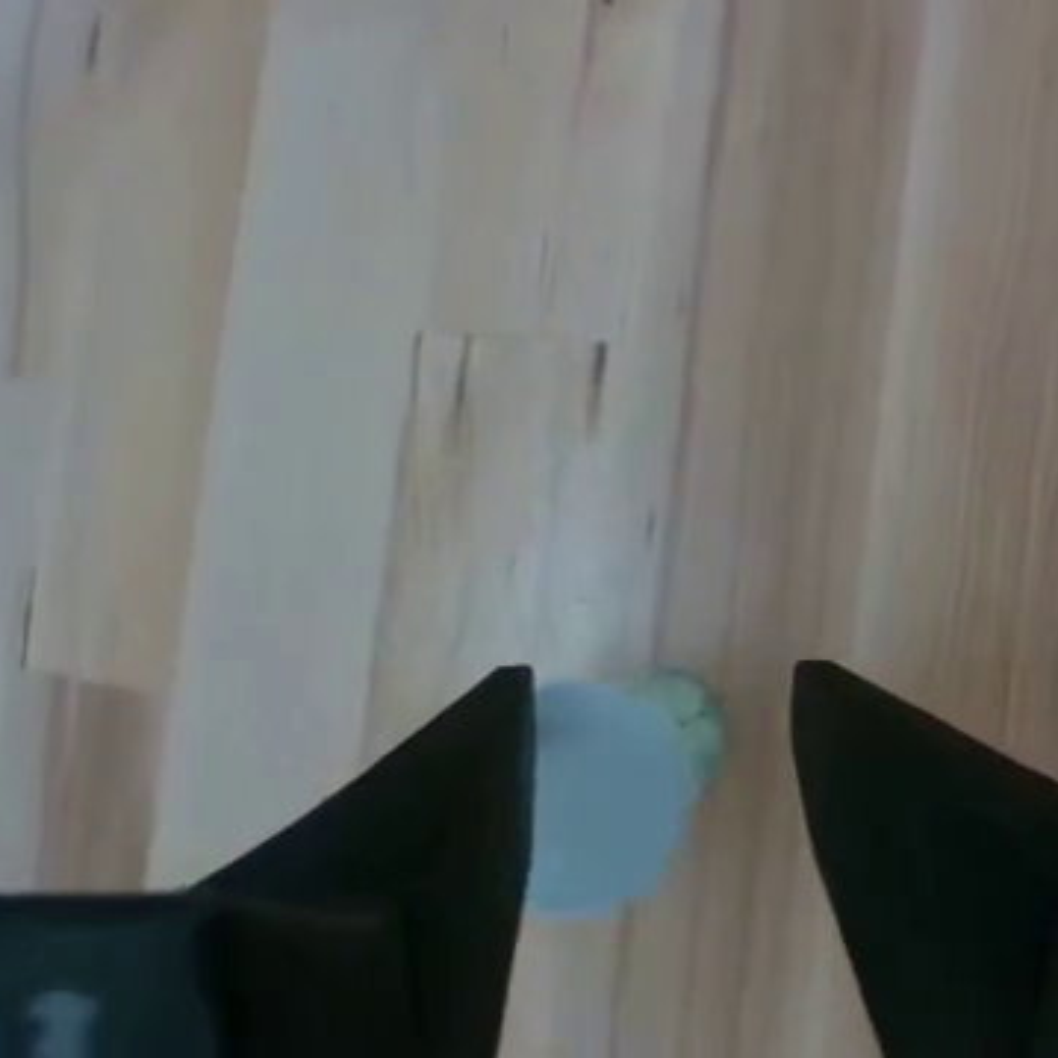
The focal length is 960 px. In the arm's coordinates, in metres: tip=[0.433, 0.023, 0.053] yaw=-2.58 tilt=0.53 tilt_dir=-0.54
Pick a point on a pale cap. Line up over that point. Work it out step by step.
Pale cap: pixel (608, 797)
Going straight down, the gripper lands at: (659, 707)
Gap right in the image: about -0.005 m
Gap up in the image: about -0.010 m
Image right, in the arm's axes = (cos(yaw), sin(yaw)) = (cos(-2.58), sin(-2.58)) = (-0.846, -0.533)
Image up, in the arm's axes = (-sin(yaw), cos(yaw)) = (0.533, -0.846)
Move = gap right * image right + gap up * image up = -0.005 * (-0.846, -0.533) + (-0.010) * (0.533, -0.846) = (-0.001, 0.011) m
New position = tip + move = (0.433, 0.023) + (-0.001, 0.011) = (0.432, 0.034) m
Distance to move = sqrt((-0.001)^2 + 0.011^2) = 0.011 m
Lined up already (within 0.02 m)? 0.011 < 0.02, so yes
